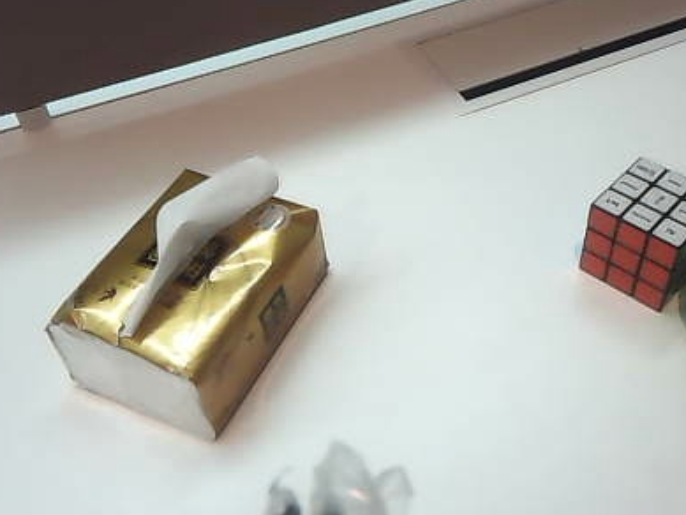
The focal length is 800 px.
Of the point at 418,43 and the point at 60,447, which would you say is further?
the point at 418,43

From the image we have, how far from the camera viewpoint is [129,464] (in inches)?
17.45

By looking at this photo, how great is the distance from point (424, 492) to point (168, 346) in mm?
151

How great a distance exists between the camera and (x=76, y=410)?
1.542 ft

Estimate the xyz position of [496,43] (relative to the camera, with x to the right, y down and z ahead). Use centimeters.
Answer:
(13.4, -18.7, 68.5)

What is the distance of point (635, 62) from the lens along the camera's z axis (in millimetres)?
650

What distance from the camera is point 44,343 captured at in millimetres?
504

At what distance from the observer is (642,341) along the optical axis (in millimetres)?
467

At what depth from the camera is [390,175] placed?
582 millimetres

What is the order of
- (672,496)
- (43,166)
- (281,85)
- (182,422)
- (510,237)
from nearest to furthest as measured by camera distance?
1. (672,496)
2. (182,422)
3. (510,237)
4. (43,166)
5. (281,85)

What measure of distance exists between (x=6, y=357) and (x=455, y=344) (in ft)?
0.89

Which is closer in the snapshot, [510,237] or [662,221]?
[662,221]

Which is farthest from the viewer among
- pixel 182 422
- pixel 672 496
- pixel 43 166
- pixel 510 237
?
pixel 43 166

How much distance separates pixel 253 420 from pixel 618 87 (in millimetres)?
395

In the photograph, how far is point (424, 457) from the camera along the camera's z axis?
16.92 inches

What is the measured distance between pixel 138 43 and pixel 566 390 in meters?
0.41

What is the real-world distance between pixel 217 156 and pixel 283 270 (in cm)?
18.3

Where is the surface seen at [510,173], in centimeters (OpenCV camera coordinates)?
(12.1, -6.1, 57.2)

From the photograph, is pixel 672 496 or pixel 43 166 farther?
pixel 43 166

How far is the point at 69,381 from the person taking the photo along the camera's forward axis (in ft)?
1.59

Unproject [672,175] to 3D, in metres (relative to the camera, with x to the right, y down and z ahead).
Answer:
(0.200, -0.050, 0.476)

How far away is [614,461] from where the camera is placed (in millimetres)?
419

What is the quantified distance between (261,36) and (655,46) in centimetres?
33.3
